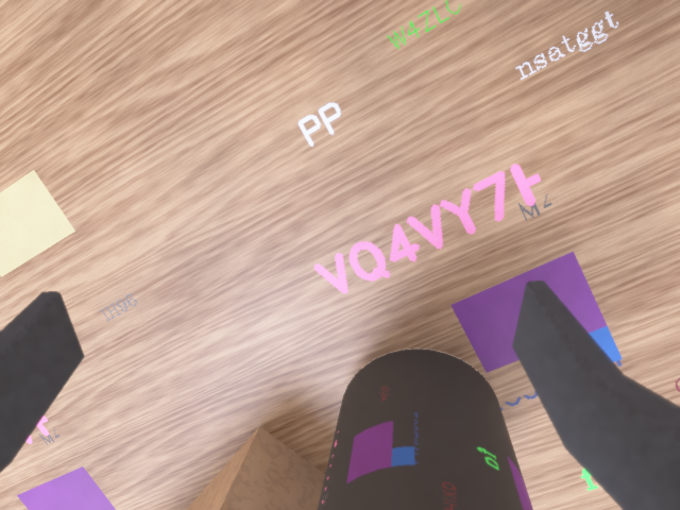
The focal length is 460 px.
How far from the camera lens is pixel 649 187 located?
178mm

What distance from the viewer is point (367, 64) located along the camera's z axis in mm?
179

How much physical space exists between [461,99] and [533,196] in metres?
0.048

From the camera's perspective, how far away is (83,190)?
8.31 inches

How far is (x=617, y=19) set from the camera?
0.164 m

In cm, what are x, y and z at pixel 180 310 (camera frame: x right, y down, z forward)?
(-7.7, 2.7, 22.2)

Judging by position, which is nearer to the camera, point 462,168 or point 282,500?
point 462,168

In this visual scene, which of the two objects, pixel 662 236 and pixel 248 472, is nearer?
pixel 662 236

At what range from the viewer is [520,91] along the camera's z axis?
17.5cm

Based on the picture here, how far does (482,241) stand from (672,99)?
0.084 m

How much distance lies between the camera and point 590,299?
0.193 meters

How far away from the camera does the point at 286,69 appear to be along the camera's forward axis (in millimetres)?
184

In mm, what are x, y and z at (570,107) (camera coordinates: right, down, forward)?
(87, -55, 174)

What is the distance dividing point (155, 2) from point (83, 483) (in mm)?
255

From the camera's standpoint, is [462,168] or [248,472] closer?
[462,168]

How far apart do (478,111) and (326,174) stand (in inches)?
2.56

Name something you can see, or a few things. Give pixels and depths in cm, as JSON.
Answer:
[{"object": "can", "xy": [422, 440], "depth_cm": 14.7}]

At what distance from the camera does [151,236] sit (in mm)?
213
